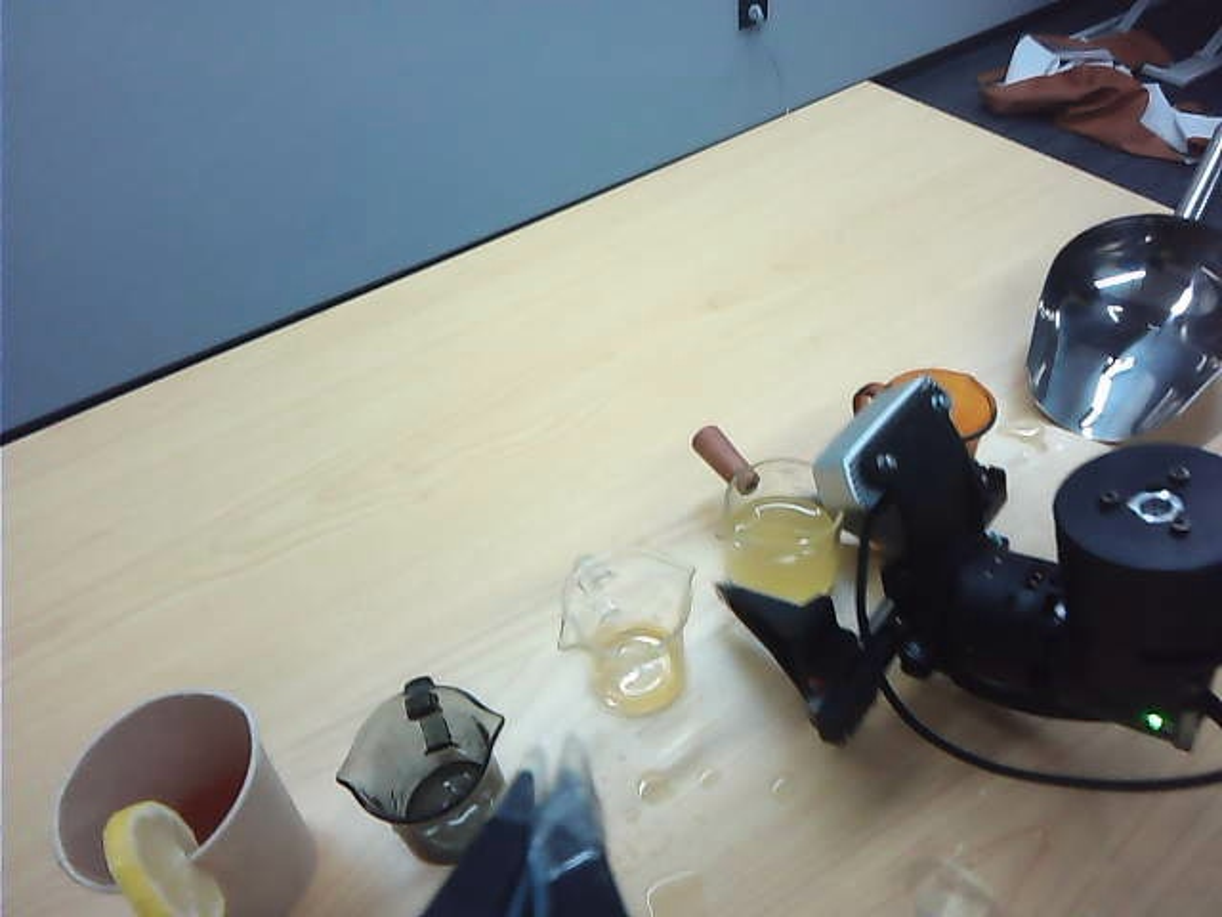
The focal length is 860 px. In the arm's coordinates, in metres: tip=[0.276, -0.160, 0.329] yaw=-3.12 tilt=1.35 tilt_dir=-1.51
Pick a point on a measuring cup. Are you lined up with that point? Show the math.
Measuring cup: pixel (625, 600)
Where the gripper would land if lowered straight down: below the picture
Gap right in the picture ≈ -0.040 m
Gap up in the picture ≈ 0.255 m
Picture right, in the arm's axes = (cos(yaw), sin(yaw)) = (cos(-3.12), sin(-3.12)) = (-1.000, -0.022)
Picture up, in the arm's axes = (-sin(yaw), cos(yaw)) = (0.022, -1.000)
Move = gap right * picture right + gap up * picture up = -0.040 * (-1.000, -0.022) + 0.255 * (0.022, -1.000) = (0.046, -0.254) m
Goal = tip + move = (0.276, -0.160) + (0.046, -0.254) = (0.322, -0.414) m
Distance to move = sqrt(0.046^2 + (-0.254)^2) = 0.258 m
Lined up (within 0.02 m)? 0.258 >= 0.02, so no
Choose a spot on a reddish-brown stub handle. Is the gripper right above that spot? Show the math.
Reddish-brown stub handle: pixel (711, 444)
Where the gripper would land if lowered straight down: below the picture
Gap right in the picture ≈ 0.016 m
Gap up in the picture ≈ 0.323 m
Picture right, in the arm's axes = (cos(yaw), sin(yaw)) = (cos(-3.12), sin(-3.12)) = (-1.000, -0.022)
Picture up, in the arm's axes = (-sin(yaw), cos(yaw)) = (0.022, -1.000)
Move = gap right * picture right + gap up * picture up = 0.016 * (-1.000, -0.022) + 0.323 * (0.022, -1.000) = (-0.009, -0.323) m
Goal = tip + move = (0.276, -0.160) + (-0.009, -0.323) = (0.267, -0.483) m
Distance to move = sqrt((-0.009)^2 + (-0.323)^2) = 0.323 m
Lined up (within 0.02 m)? 0.323 >= 0.02, so no
